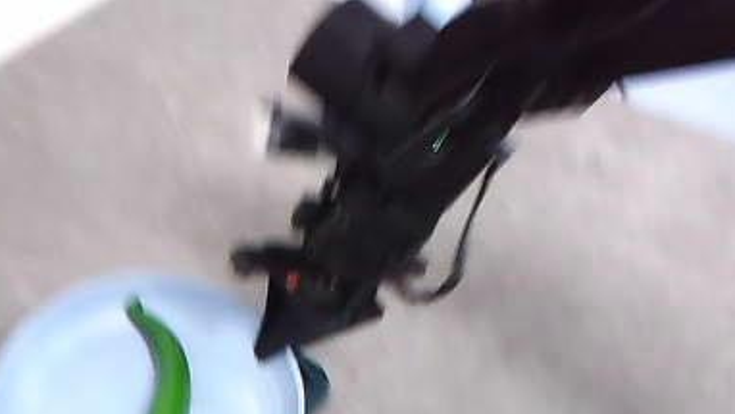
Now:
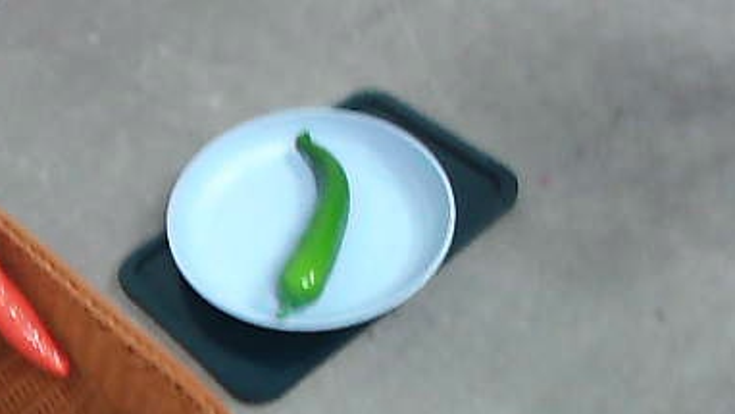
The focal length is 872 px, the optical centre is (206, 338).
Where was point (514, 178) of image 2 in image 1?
[324, 374]
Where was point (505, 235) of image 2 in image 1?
out of view
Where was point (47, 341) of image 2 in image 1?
out of view
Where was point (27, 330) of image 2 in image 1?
out of view
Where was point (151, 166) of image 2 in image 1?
out of view
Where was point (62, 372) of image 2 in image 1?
out of view
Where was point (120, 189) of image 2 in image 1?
out of view
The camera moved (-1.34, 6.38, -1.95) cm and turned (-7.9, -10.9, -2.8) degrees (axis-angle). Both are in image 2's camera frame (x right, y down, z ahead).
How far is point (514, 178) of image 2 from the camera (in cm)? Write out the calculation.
Same point in image 1: (324, 374)
Lens distortion: small
Corrected for the turn = (324, 374) rotated by (7.9, 10.9, 2.8) degrees = (501, 262)
Parallax in y = 262 - 178 = 84 px
Pixels from centre = 262 - 338 = -76 px
Depth = (focal length * move down - pixels from centre * move ahead) / parallax = (872 * 6.38 - (-76) * (-1.95)) / 84 = (5563.36 - 148.2) / 84 = 5415.16 / 84 = 64.5 cm
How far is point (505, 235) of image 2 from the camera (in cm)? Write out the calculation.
Same point in image 1: out of view, so can't triangulate
Depth: about 61.6 cm
